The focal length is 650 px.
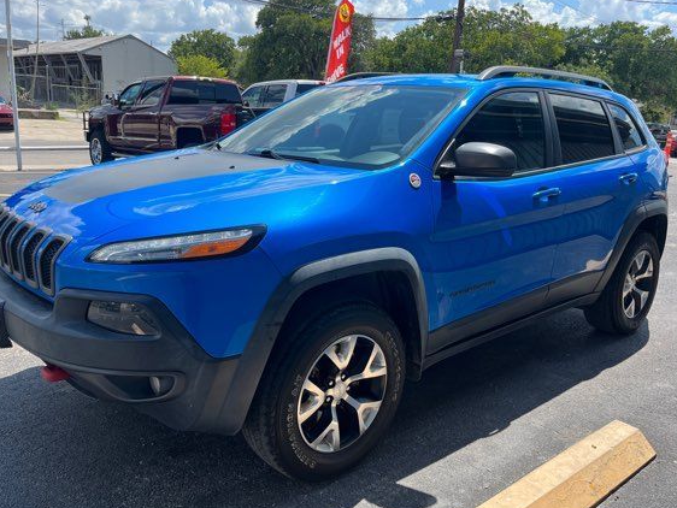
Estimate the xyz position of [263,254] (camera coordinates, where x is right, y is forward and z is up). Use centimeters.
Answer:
(-27, 232, 0)

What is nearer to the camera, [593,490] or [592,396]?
[593,490]

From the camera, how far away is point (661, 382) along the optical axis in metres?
4.01

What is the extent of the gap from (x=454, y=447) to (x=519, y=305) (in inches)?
34.9

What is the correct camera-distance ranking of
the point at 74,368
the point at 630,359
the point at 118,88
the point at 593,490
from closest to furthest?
the point at 74,368, the point at 593,490, the point at 630,359, the point at 118,88

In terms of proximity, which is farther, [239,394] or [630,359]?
[630,359]

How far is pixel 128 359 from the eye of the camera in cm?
220

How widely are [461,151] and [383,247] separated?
0.61 metres

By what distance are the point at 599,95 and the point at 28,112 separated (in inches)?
1371

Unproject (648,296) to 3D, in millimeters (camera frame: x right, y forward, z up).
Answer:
(2251, 4800, -310)

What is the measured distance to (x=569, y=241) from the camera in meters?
3.77

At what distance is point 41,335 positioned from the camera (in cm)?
236

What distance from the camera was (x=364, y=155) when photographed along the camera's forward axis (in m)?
3.14

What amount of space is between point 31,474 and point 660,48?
6681cm

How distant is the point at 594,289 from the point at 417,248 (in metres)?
1.91

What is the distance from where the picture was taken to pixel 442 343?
10.3ft

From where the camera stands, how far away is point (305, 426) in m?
2.69

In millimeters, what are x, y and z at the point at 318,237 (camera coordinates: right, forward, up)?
(-76, 2473, 62)

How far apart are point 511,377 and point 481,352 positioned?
0.40 meters

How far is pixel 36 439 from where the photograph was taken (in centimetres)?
298

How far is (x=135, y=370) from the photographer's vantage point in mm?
2209

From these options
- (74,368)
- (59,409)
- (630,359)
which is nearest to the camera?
(74,368)

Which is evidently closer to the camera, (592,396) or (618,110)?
(592,396)
